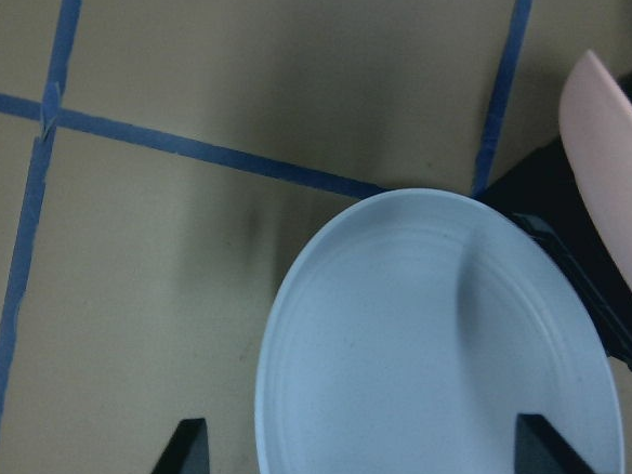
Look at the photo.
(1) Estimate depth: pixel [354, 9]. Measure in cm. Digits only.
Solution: 27.8
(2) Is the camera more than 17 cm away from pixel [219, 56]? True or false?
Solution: True
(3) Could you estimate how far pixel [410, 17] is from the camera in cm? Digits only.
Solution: 28.1
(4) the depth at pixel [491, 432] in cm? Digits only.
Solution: 25.7
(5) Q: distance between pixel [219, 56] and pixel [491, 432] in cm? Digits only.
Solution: 24.5
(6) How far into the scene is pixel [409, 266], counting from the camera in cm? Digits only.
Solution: 24.9
